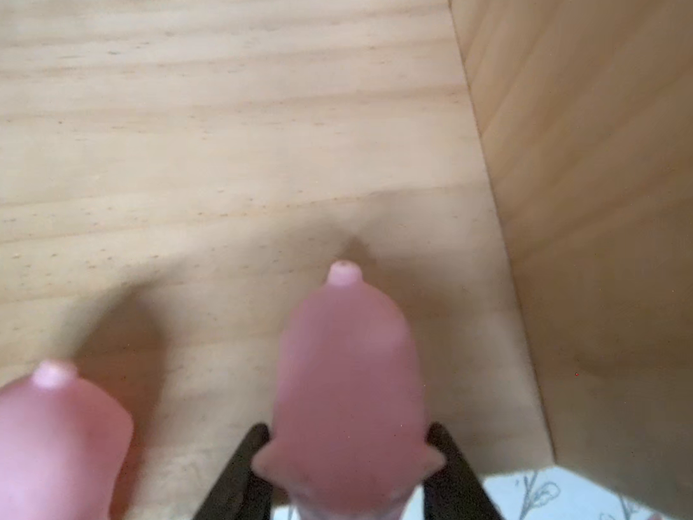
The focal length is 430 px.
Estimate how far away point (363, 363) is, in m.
0.08
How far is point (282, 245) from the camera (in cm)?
11.6
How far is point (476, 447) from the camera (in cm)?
10.1
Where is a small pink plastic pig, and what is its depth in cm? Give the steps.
Location: (347, 455)
Edge pixels: (280, 355), (426, 477)
Apparent size = sqrt((426 - 280)**2 + (477 - 355)**2) = 190 px
Physical size ~ 3.5 cm
Depth = focal length * physical size / apparent size = 430 * 3.5 / 190 = 7.9 cm
